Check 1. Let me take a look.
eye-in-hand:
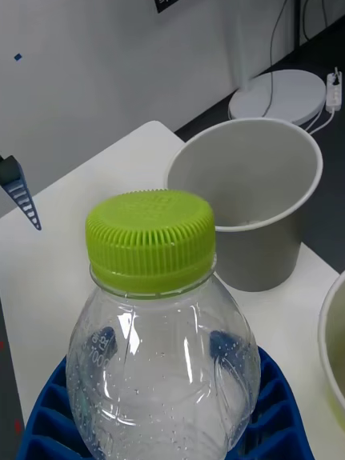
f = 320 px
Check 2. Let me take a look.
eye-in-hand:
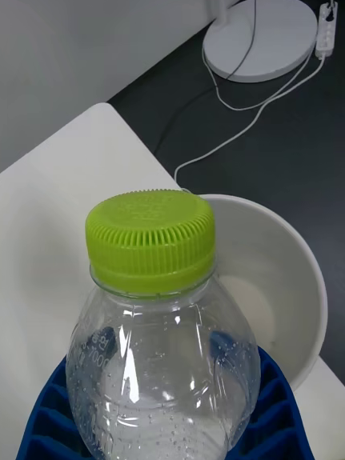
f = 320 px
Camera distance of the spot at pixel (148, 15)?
The depth is 1.58 meters.

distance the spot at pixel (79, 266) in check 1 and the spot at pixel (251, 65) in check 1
Estimated: 1.98 meters.

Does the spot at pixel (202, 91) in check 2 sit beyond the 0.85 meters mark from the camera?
Yep.

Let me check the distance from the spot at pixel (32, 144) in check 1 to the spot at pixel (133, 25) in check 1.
0.79 meters or so.

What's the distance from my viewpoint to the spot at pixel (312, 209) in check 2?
1.27 meters or so.

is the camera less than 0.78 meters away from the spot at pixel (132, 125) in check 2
Nope.

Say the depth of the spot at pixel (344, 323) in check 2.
Roughly 1.09 meters from the viewpoint.

